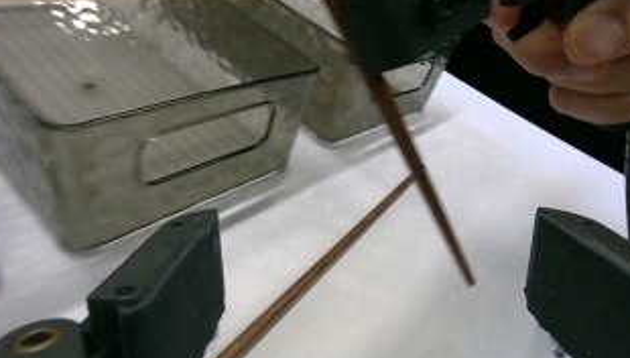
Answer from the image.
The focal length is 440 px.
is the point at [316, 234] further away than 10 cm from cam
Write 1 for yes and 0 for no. 1
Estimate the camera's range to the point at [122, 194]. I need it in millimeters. Close to 210 mm.
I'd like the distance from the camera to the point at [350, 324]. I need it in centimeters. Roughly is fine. I'd estimate 23 cm.
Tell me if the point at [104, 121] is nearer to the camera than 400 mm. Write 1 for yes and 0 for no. 1
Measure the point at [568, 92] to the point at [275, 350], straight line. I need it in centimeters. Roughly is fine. I'd say 17 cm.
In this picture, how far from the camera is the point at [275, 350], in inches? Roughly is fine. About 8 in.
